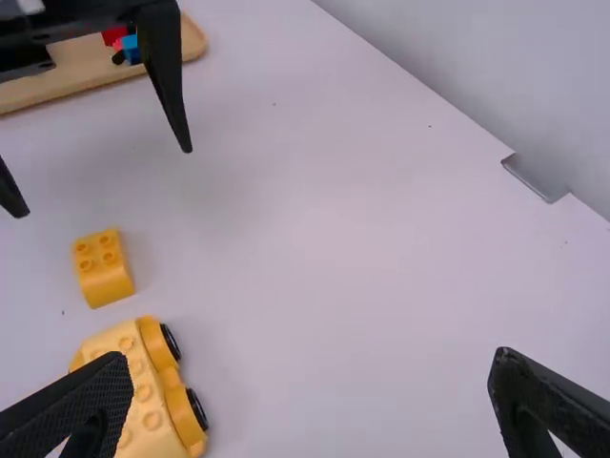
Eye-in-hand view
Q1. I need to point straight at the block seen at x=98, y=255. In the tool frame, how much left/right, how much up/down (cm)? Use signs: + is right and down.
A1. [-15.5, 6.2]

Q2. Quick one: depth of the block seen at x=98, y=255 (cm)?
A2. 27.4

